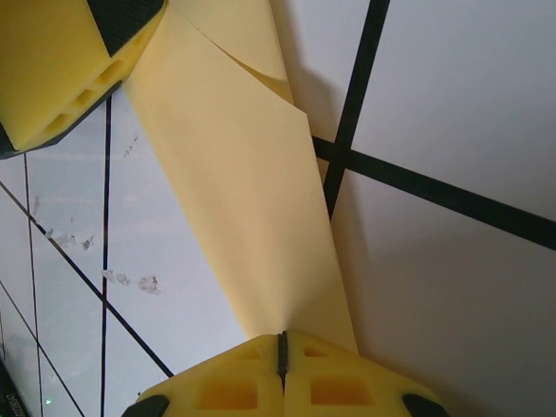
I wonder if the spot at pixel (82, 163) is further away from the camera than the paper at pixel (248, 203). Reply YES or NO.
YES.
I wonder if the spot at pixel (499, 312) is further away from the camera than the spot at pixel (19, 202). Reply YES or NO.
NO.
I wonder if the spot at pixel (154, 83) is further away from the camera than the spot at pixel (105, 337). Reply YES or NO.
NO.
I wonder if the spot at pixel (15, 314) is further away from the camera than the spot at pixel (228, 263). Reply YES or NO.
YES.
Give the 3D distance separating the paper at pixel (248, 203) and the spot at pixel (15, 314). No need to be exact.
Straight line: 12 inches.
